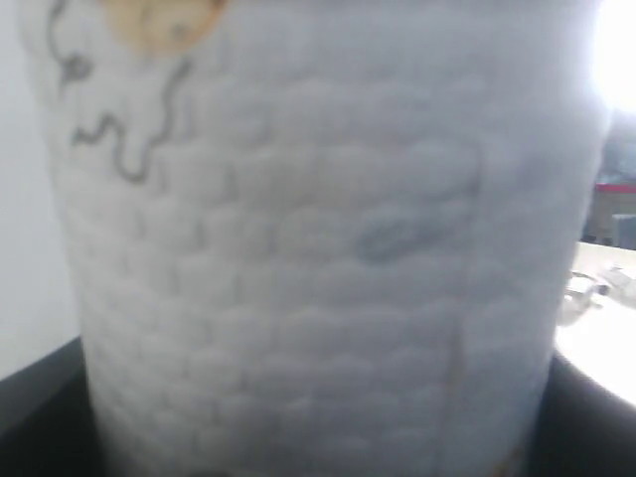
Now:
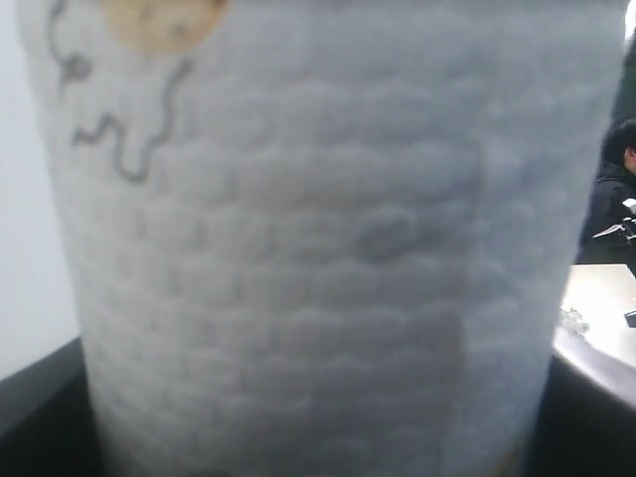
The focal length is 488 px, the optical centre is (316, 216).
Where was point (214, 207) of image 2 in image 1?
moved
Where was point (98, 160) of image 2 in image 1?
moved
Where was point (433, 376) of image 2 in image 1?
moved
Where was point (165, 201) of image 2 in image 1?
moved
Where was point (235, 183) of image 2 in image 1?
moved
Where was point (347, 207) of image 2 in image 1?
moved
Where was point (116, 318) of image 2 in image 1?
moved
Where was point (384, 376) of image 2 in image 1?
moved
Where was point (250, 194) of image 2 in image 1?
moved
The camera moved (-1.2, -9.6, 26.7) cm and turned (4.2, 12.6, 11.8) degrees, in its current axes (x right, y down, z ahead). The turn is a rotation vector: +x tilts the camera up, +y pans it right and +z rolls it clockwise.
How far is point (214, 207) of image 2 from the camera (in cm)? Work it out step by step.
Same point in image 1: it moved, so can't triangulate
Depth ≈ 5.2 cm
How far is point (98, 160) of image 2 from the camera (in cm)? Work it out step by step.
Same point in image 1: it moved, so can't triangulate
Depth ≈ 5.4 cm
